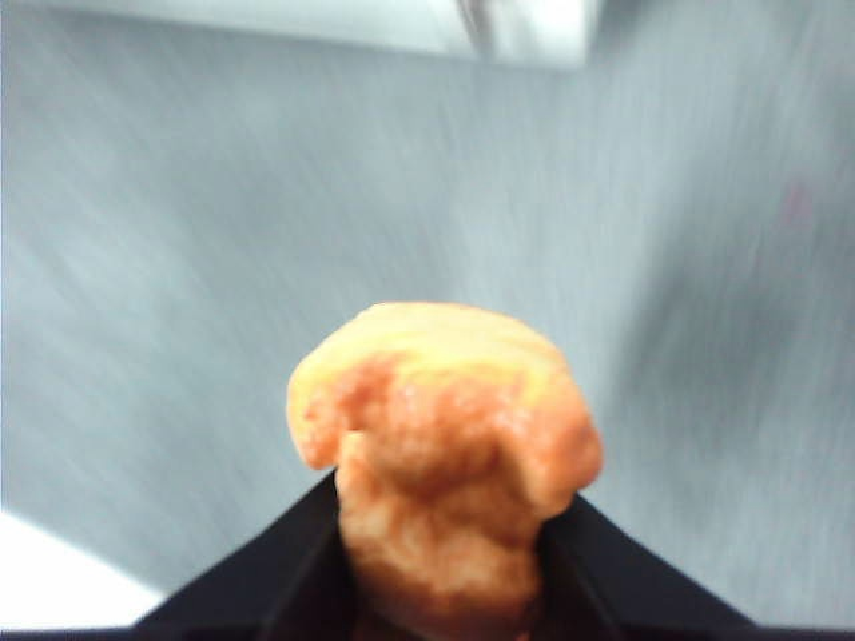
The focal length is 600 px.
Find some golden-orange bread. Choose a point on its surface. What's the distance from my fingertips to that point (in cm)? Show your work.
Where the fingertips would meet: at (443, 463), depth ≈ 12.3 cm
Golden-orange bread: at (449, 417), depth ≈ 8.0 cm
Forward = object depth - fingertip depth = 8.0 - 12.3 = -4.3 cm
Right of the fingertips ≈ 0.1 cm
Down from the fingertips ≈ -1.6 cm
Total distance = √(forward² + right² + down²) = √((-4.3)² + 0.1² + (-1.6)²) = 4.6 cm
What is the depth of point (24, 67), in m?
0.424
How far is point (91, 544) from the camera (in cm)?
33.3
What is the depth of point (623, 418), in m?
0.265
